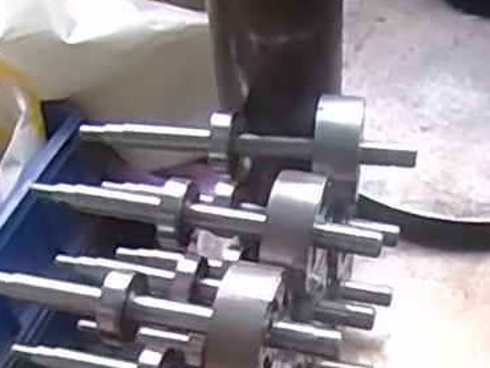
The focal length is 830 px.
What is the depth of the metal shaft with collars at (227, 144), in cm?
39.5
